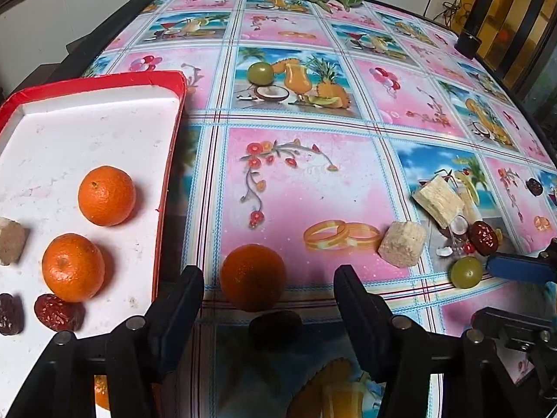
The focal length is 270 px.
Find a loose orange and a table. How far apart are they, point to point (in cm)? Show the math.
Loose orange: at (253, 283), depth ≈ 12.2 cm
Table: at (294, 186), depth ≈ 18.7 cm
Offset across the image ≈ 5.6 cm
Depth offset = 18.7 − 12.2 = 6.5 cm
Straight-line distance = √(offset across the image² + depth offset²) = √(5.6² + 6.5²) = 8.6 cm
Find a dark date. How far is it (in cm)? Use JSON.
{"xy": [276, 329], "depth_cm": 12.6}
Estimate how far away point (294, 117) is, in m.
0.225
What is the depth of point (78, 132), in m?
0.183
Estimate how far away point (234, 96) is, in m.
0.236
